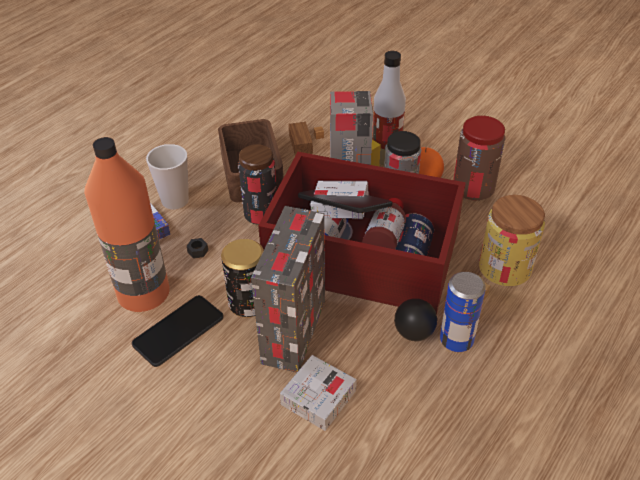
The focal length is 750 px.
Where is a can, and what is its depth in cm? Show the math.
Location: (462, 311)
Edge pixels: (445, 308), (479, 315)
Apparent span = √((479 − 445)² + (315 − 308)²) = 35 px
True span ≈ 4.9 cm
Depth = focal length × true span ÷ apparent span = 750 × 4.9 ÷ 35 = 105.0 cm
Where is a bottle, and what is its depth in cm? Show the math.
Location: (126, 229)
Edge pixels: (96, 231), (152, 217)
Apparent span = √((152 − 96)² + (231 − 217)²) = 58 px
True span ≈ 8.4 cm
Depth = focal length × true span ÷ apparent span = 750 × 8.4 ÷ 58 = 108.6 cm
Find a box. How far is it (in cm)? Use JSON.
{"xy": [290, 288], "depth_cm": 99.9}
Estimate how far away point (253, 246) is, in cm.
115.6
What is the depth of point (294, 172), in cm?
129.7
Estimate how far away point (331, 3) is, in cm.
196.8
